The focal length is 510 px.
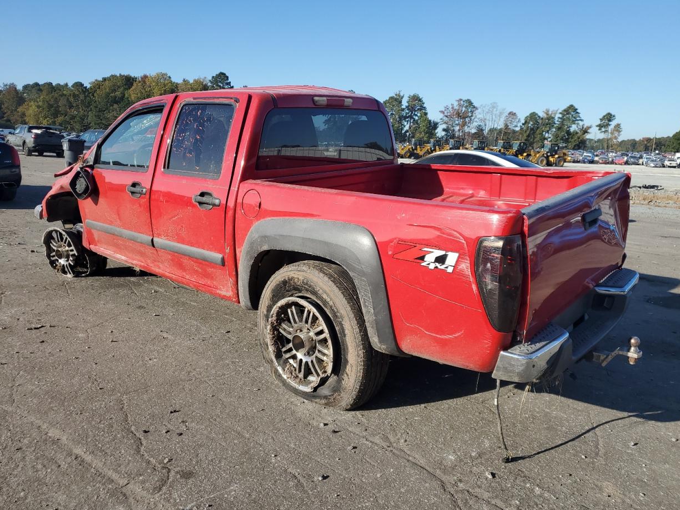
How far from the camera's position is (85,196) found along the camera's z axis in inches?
199

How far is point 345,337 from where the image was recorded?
9.70ft

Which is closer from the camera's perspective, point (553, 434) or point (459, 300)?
point (459, 300)

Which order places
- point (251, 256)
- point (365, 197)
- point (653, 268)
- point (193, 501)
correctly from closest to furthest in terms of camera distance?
point (193, 501) < point (365, 197) < point (251, 256) < point (653, 268)

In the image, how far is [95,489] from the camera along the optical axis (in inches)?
94.9

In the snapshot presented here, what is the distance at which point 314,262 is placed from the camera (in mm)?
3148

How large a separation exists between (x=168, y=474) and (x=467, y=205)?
1985mm

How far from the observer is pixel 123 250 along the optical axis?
4.85 meters

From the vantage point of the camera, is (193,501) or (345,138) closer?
(193,501)

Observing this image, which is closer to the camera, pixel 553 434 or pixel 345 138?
pixel 553 434

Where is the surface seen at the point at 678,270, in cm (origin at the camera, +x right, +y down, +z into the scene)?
(456, 21, 687)

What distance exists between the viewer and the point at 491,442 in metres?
2.89

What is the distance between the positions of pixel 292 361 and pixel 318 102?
210cm

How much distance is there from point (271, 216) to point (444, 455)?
1758mm

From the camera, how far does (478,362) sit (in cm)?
253

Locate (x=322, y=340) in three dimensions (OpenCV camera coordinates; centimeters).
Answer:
(-11, 53, 316)

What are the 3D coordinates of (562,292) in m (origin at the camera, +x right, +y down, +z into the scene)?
(1.24, 0.21, 2.85)

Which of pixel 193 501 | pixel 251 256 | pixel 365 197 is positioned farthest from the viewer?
pixel 251 256

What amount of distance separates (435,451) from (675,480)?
1.20 metres

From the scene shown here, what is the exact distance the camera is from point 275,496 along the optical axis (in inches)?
94.1

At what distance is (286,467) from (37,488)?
1.18 metres

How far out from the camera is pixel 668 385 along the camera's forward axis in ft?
11.9

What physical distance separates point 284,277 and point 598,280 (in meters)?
2.08
